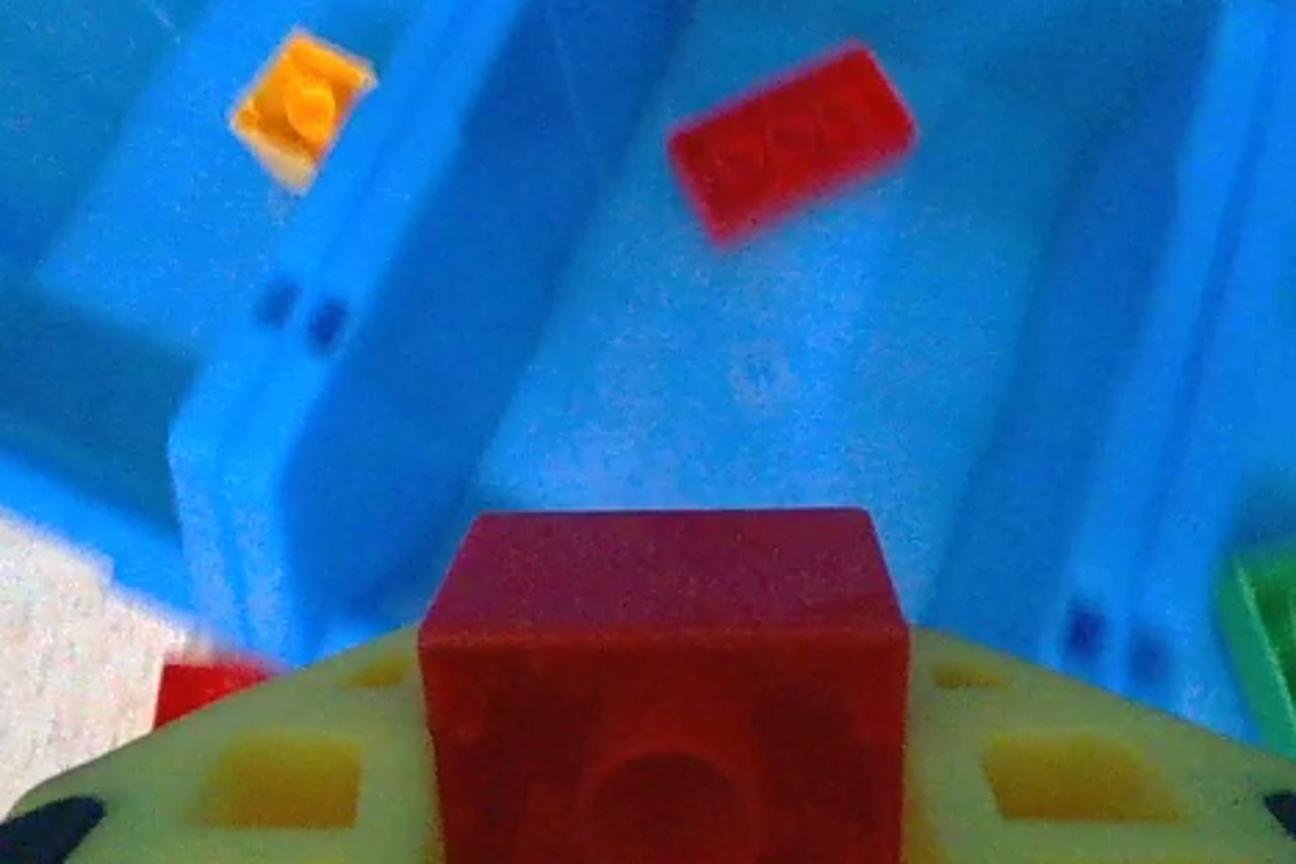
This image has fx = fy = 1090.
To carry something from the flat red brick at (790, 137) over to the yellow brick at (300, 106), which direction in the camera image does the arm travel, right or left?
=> left
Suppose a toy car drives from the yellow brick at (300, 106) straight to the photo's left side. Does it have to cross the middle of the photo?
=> no
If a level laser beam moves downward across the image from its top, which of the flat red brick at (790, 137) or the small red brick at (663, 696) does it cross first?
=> the flat red brick
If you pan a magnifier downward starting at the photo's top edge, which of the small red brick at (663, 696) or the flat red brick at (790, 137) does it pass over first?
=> the flat red brick
